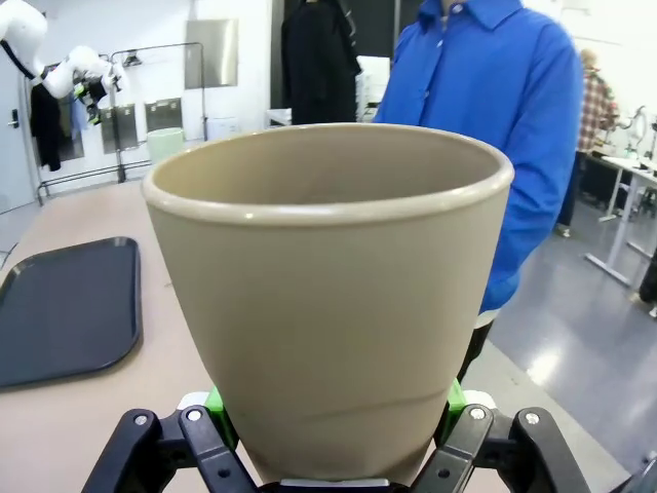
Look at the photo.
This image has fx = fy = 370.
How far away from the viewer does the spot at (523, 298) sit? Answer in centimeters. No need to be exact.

220 cm

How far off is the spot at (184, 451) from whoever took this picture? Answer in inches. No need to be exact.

4 in

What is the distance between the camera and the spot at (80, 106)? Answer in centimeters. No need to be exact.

306 cm

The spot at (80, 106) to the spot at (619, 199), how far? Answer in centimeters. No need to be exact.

647 cm

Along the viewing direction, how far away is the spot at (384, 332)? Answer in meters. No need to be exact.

0.06 m

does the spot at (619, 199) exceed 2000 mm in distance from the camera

yes

